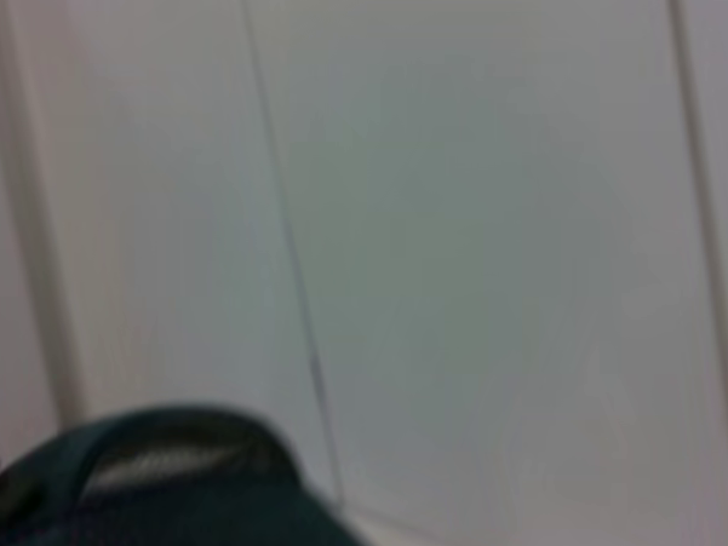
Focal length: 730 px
Prompt: Nearer to camera: point (397,544), or point (544,299)?
Options: point (544,299) | point (397,544)
Response: point (544,299)

Prompt: how far is it point (660,316) to point (402,360)
Options: 91.2 cm | 33.1 cm | 54.9 cm | 19.9 cm
Response: 19.9 cm

Prompt: What's the difference between how far point (402,360) is and how far point (588,240) is from the camera?
Options: 42.7 cm | 23.5 cm | 12.9 cm | 7.1 cm
Response: 12.9 cm

Prompt: I want to know how far point (544,299) is from point (287,223).
Options: 48.7 cm | 24.5 cm
Response: 24.5 cm

Prompt: Is point (287,223) set back farther from the camera than point (15,99)?
Options: No | Yes
Response: No

Prompt: Estimate depth: point (660,316).
Options: 38.0 cm | 73.7 cm
Response: 38.0 cm

